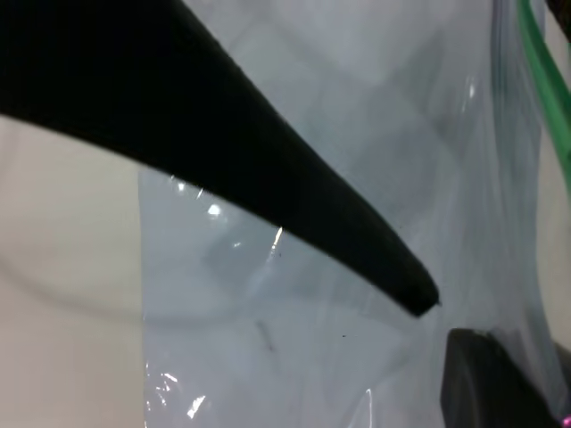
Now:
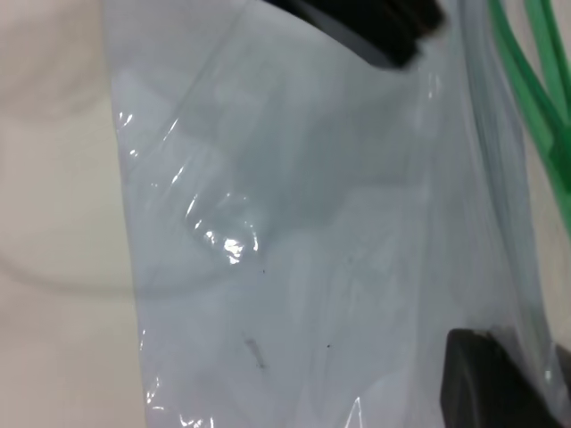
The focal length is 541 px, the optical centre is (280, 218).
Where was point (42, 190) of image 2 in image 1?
[59, 152]
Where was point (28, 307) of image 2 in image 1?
[35, 271]
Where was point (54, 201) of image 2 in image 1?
[71, 165]
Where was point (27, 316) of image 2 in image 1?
[32, 280]
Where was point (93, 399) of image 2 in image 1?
[95, 372]
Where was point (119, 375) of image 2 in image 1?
[125, 350]
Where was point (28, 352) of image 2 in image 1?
[30, 317]
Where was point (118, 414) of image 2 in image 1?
[120, 389]
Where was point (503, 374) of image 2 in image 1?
on the gripper
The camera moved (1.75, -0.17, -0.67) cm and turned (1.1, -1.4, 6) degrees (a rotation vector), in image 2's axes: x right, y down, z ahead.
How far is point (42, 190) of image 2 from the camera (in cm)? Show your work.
Same point in image 1: (59, 152)
Lens distortion: small
Without the rotation = (59, 152) rotated by (-1.1, 1.4, -6) degrees = (70, 186)
Shift in x = 70 - 42 = 28 px
Pixels from centre = 70 - 280 = -210 px
Depth = (focal length * move right - pixels from centre * move ahead) / shift = (541 * 1.75 - (-210) * (-0.67)) / 28 = (946.75 - 140.7) / 28 = 806.05 / 28 = 28.8 cm
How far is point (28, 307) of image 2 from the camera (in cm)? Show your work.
Same point in image 1: (35, 271)
Lens distortion: small
Without the rotation = (35, 271) rotated by (-1.1, 1.4, -6) degrees = (57, 305)
Shift in x = 57 - 28 = 29 px
Pixels from centre = 57 - 280 = -223 px
Depth = (focal length * move right - pixels from centre * move ahead) / shift = (541 * 1.75 - (-223) * (-0.67)) / 29 = (946.75 - 149.41) / 29 = 797.34 / 29 = 27.5 cm
